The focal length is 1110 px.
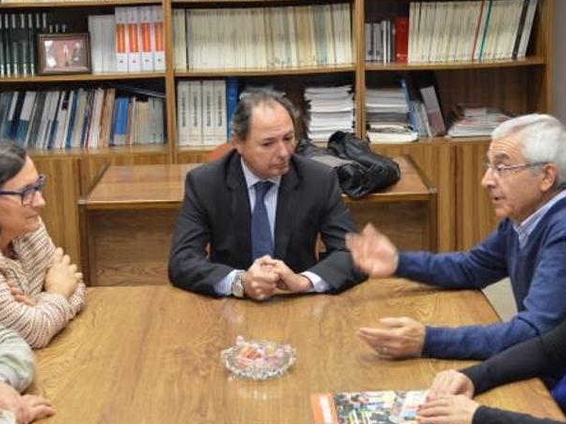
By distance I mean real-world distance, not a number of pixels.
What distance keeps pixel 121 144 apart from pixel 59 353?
303 centimetres

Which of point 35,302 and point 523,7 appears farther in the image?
point 523,7

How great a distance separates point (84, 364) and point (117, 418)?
329 millimetres

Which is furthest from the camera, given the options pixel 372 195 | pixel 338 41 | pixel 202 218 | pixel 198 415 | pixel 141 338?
pixel 338 41

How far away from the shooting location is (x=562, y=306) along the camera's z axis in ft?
8.51

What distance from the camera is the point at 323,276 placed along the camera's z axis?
9.86ft

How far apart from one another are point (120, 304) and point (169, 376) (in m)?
0.55

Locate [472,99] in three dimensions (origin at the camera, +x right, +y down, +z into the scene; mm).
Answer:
(985, -584, 5808)

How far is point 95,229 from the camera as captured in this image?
160 inches

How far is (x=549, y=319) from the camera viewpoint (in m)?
2.59

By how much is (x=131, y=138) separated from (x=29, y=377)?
10.7 ft

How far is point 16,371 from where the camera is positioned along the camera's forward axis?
91.0 inches

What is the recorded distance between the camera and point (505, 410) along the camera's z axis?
7.08ft

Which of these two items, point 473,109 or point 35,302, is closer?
point 35,302

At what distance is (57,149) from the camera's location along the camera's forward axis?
544cm

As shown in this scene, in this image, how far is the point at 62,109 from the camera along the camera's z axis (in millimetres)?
5445

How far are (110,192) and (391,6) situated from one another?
7.16ft

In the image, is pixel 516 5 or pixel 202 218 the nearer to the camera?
pixel 202 218

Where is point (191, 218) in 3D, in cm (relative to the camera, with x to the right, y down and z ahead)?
(-28, 2, 336)

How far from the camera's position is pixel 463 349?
2.49 metres

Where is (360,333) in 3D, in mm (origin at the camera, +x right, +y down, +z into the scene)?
(174, 275, 2508)

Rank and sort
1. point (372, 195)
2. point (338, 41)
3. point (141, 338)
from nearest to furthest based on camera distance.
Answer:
1. point (141, 338)
2. point (372, 195)
3. point (338, 41)

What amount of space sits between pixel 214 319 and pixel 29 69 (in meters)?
2.92
